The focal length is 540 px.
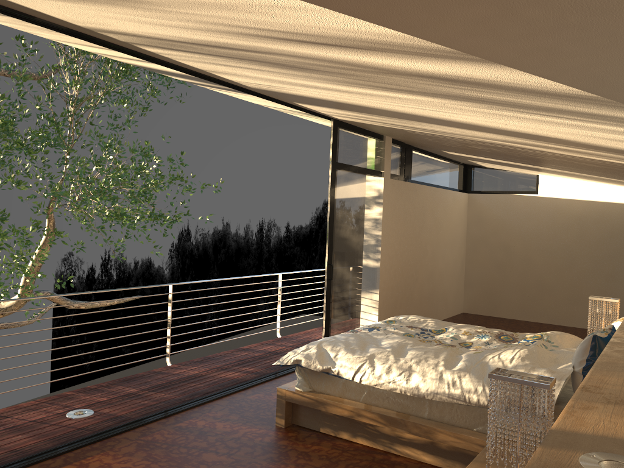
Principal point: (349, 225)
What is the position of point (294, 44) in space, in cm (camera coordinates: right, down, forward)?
(-25, -84, 249)

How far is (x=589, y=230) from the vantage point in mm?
7950

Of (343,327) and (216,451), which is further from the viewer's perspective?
(343,327)

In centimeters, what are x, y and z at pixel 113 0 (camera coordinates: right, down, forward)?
(-100, -95, 228)

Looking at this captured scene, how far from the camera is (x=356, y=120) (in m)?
5.26

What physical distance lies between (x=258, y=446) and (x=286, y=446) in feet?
0.58

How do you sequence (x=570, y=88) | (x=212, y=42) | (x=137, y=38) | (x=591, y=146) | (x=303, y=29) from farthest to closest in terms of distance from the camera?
1. (x=591, y=146)
2. (x=137, y=38)
3. (x=212, y=42)
4. (x=570, y=88)
5. (x=303, y=29)

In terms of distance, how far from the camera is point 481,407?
3.08 meters

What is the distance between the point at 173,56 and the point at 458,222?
599 cm

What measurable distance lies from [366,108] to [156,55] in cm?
158

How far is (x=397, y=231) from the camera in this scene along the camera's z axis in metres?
6.74

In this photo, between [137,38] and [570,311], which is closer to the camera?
[137,38]

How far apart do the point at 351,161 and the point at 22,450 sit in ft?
12.6

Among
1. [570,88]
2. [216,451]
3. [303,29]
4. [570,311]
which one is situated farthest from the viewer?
[570,311]

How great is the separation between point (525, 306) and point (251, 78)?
621 cm

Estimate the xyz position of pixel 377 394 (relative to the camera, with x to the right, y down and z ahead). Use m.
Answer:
(0.18, 1.08, 3.44)

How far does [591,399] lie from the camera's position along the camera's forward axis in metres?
1.53

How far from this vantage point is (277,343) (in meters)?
6.14

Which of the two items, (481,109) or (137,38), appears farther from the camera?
(481,109)

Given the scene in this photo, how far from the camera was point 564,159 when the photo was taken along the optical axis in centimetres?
541

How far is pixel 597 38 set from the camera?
1.88 meters

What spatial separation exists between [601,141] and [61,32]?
354cm

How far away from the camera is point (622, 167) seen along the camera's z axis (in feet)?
17.0
